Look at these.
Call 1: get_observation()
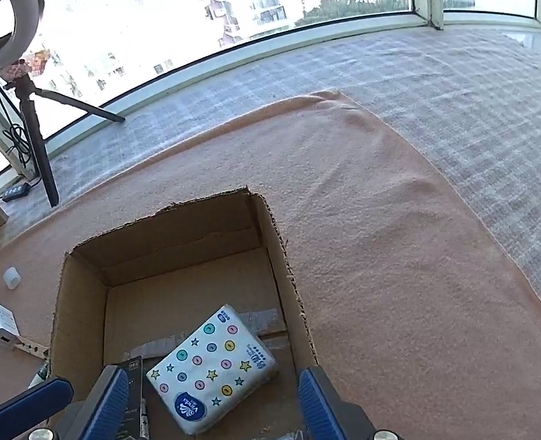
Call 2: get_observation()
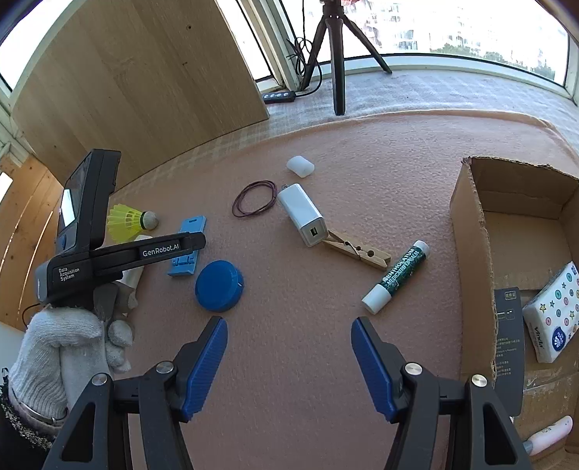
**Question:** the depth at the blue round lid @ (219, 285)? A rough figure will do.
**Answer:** About 21 cm.

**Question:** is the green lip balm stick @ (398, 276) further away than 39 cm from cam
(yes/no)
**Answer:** No.

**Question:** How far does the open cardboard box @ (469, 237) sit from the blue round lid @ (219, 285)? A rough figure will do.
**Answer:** About 21 cm.

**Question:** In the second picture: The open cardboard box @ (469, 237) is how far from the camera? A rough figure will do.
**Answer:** About 13 cm.

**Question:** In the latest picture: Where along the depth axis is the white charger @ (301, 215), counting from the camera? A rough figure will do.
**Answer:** About 20 cm.

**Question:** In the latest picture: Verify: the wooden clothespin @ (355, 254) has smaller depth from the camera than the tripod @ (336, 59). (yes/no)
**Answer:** Yes.

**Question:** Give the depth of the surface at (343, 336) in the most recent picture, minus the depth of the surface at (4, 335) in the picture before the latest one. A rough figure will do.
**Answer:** -8 cm.

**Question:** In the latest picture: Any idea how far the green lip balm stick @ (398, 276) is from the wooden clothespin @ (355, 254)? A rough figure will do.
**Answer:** About 4 cm.

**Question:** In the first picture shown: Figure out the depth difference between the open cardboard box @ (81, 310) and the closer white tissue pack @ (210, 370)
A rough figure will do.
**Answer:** About 4 cm.

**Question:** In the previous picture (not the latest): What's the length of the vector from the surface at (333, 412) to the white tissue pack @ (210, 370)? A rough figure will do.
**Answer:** About 13 cm.

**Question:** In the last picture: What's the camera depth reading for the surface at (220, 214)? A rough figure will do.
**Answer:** About 28 cm.

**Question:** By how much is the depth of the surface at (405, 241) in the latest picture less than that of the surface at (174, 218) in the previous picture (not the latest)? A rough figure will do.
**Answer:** 6 cm.

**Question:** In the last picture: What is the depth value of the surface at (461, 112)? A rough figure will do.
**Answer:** About 25 cm.

